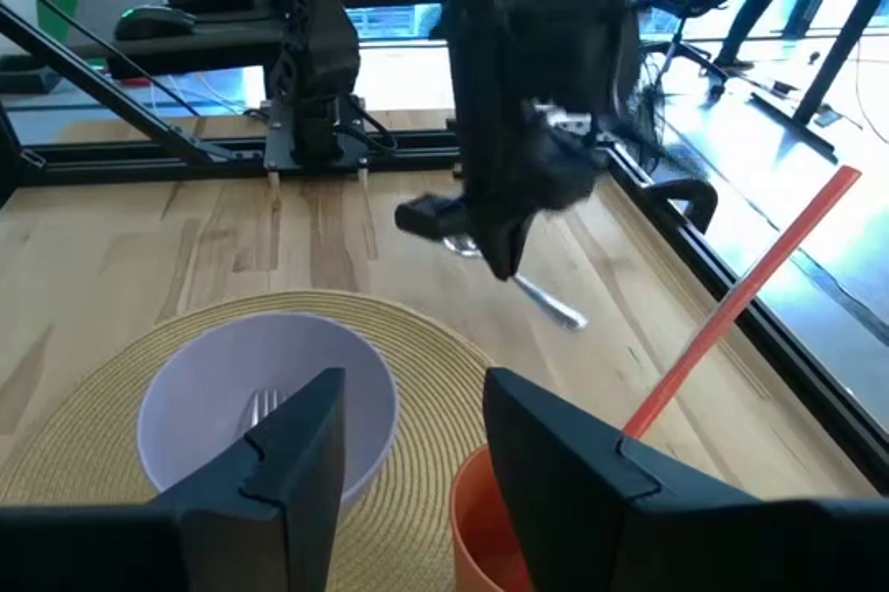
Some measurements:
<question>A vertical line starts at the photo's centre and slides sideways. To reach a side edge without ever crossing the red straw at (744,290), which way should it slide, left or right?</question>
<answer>left</answer>
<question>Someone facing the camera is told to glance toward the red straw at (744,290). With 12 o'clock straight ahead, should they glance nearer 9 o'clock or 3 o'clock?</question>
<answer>9 o'clock</answer>
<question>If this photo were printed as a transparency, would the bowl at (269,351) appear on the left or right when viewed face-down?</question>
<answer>right</answer>
